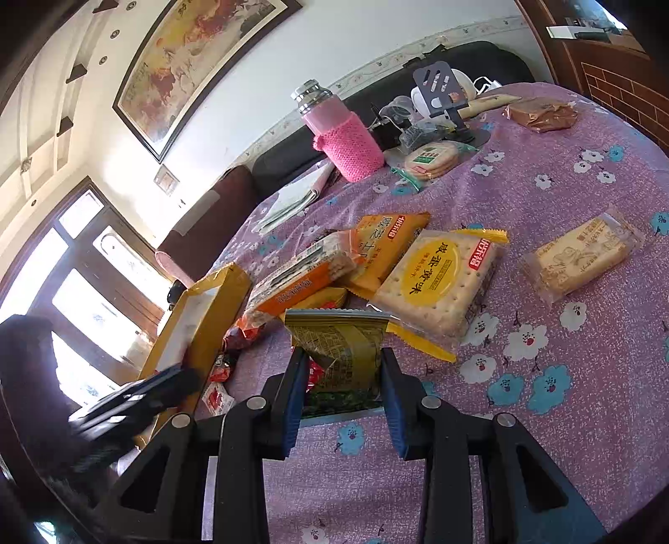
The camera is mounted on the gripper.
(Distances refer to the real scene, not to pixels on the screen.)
> What distance separates the spot at pixel column 185, row 191 from the spot at pixel column 130, row 206? Answer in a sentence.
They're about 1.19 metres apart.
> What's the depth of the spot at pixel column 185, row 191 in this frame? Answer in a sentence.
The camera is 2.11 metres from the spot at pixel column 185, row 191.
> distance from camera to the spot at pixel column 157, row 280? Tell me briefly.
Looks like 2.80 metres.
> How much deeper does the spot at pixel column 236, row 83 sit in the image than the spot at pixel column 337, row 381? Tell me briefly.
by 1.16 metres
> Is the camera more than 0.04 metres away from the spot at pixel column 425, row 423? Write 1 for yes and 0 for no.
1
> Could you check which is nearer to the camera, the spot at pixel column 130, row 206 or the spot at pixel column 380, row 75? Answer in a sentence.
That would be the spot at pixel column 380, row 75.
> How far is the spot at pixel column 236, row 83 away from the spot at pixel column 380, row 75? Tell me briefly.
1.00 metres
> Roughly how far is the spot at pixel column 157, row 280 from the spot at pixel column 337, row 381 in the actual scene? Answer in a sentence.
My estimate is 3.65 metres.
